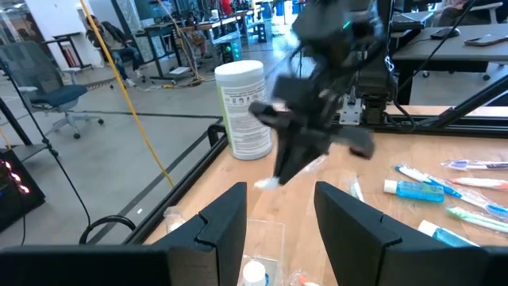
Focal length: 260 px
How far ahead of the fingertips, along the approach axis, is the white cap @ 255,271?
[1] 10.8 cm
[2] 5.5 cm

1

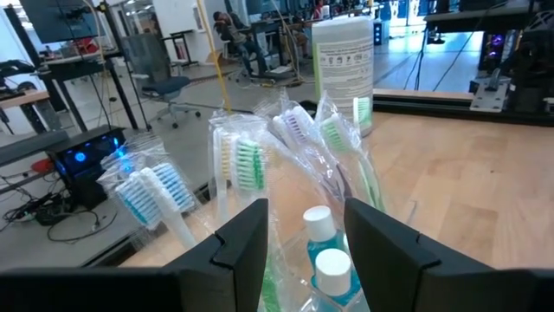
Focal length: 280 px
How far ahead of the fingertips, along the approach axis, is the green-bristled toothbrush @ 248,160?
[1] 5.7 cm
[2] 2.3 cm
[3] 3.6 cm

3

